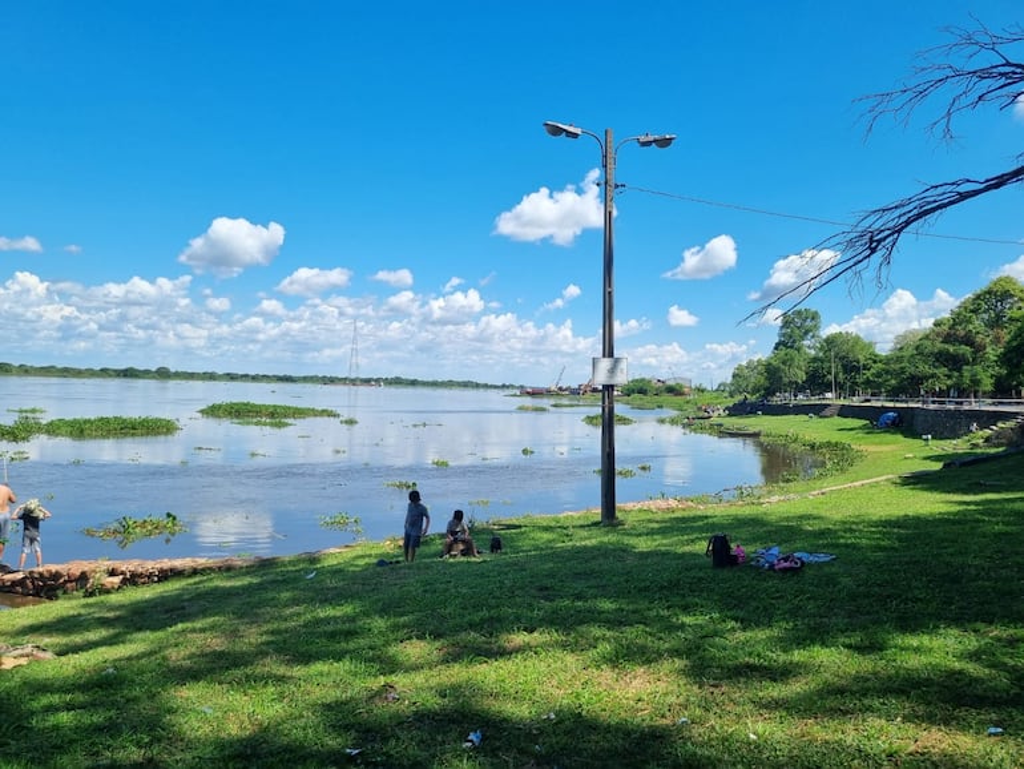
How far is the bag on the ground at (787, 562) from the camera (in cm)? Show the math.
Opposite edges: (770, 565), (804, 562)
True size ≈ 39.5 cm
Size in pixels = sqrt((804 - 770)^2 + (565 - 562)^2) = 34 px
Focal length ≈ 660 px
Depth = focal length * true size / size in pixels = 660 * 39.5 / 34 = 766.8 cm
